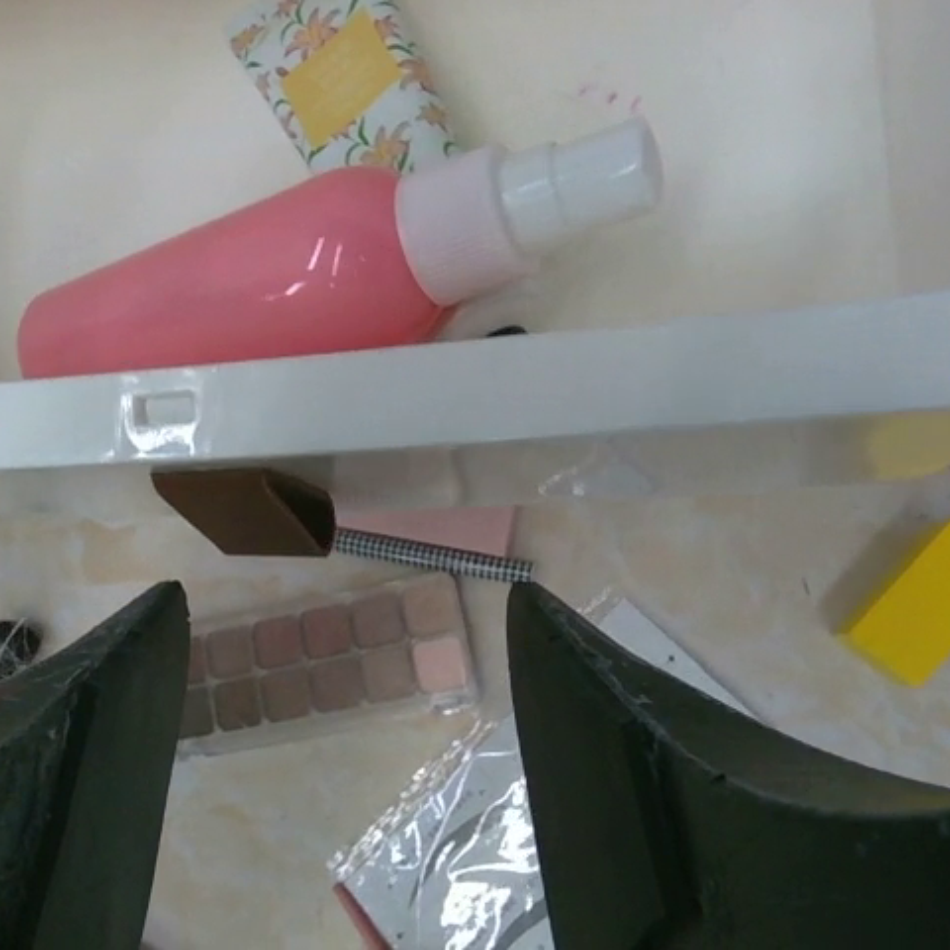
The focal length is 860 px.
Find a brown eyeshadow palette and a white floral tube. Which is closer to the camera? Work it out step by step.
Brown eyeshadow palette: at (319, 664), depth: about 33.9 cm
White floral tube: at (325, 50), depth: about 18.4 cm
Comparison: 18.4 < 33.9
Answer: white floral tube
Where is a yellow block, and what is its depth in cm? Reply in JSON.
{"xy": [927, 612], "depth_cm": 26.3}
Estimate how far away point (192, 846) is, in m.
0.344
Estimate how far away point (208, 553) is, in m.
0.364
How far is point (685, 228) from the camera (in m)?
0.167
